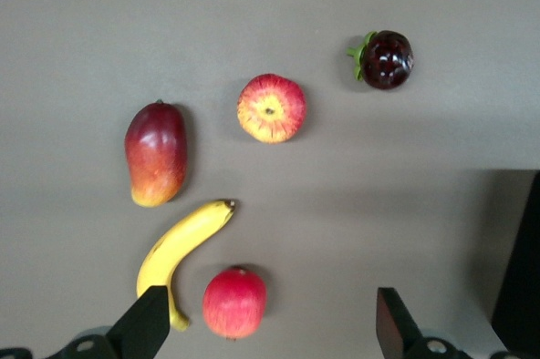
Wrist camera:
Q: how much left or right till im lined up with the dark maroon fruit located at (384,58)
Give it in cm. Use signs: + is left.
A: -10.3
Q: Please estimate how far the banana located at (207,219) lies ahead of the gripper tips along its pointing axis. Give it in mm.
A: 251
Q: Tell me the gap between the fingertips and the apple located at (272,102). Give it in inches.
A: 9.4
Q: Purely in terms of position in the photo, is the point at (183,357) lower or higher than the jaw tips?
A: lower
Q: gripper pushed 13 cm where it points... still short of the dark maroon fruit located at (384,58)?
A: yes
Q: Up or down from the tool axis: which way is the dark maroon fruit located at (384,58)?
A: up
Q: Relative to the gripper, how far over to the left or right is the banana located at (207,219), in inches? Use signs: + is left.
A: +3.7
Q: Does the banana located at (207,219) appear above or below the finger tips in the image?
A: above
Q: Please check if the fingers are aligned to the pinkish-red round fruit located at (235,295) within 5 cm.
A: no
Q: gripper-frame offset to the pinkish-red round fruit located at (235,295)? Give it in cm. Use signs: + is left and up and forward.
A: (+5.7, -9.9, +22.9)
